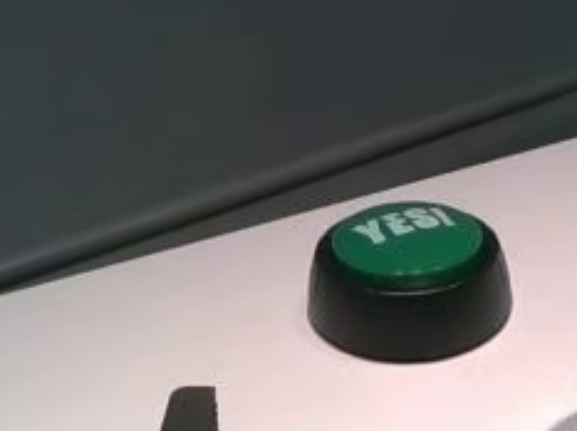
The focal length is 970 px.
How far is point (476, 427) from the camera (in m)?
0.344
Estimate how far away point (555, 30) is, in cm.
111.2
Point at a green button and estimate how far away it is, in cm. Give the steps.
Pixel: (402, 246)
Endpoints: (333, 246), (481, 246)
Size in pixels = 481 - 333 = 148 px
Physical size ~ 6.1 cm
Distance from the camera = focal length * physical size / size in pixels = 970 * 6.1 / 148 = 40.0 cm
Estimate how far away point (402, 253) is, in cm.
38.9
